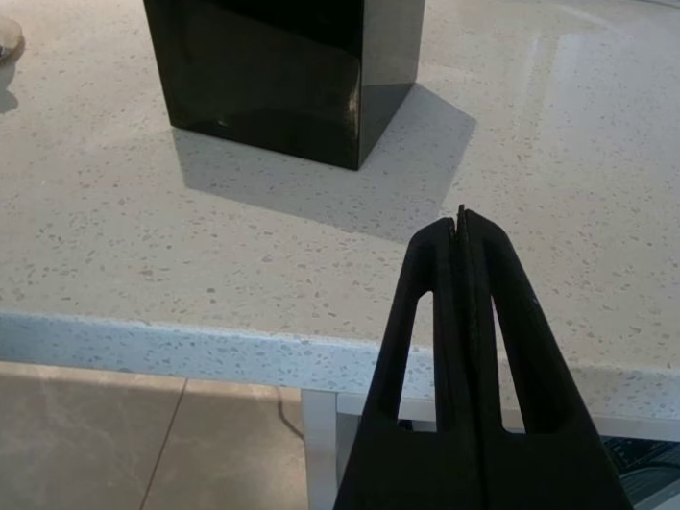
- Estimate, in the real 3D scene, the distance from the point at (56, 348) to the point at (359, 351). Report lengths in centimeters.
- 14.6 cm.
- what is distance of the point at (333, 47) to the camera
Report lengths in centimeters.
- 32.3 cm.
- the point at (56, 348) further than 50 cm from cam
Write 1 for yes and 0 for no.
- 0
